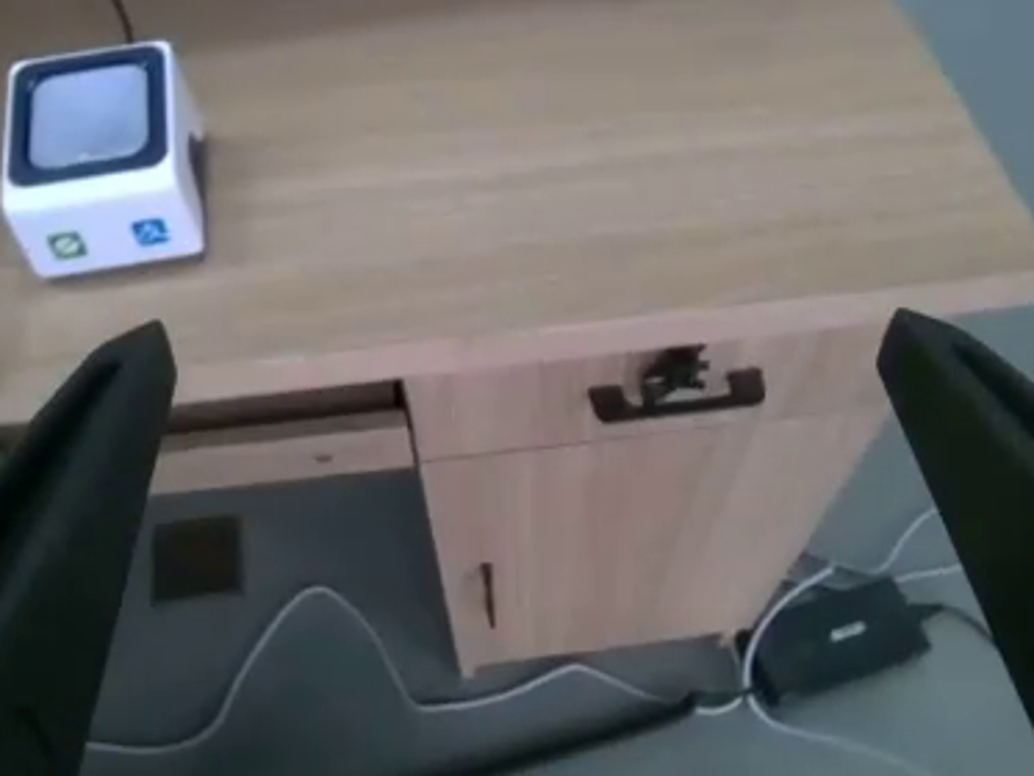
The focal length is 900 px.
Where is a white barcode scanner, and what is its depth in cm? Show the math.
Pixel: (106, 142)
Opposite edges: (86, 54), (118, 267)
Size in the image = sqrt((118 - 86)**2 + (267 - 54)**2) = 215 px
Actual size ~ 11.8 cm
Distance = focal length * actual size / size in the image = 900 * 11.8 / 215 = 49.4 cm
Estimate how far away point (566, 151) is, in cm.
53.9
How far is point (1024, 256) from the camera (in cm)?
47.6
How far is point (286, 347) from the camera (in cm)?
46.8
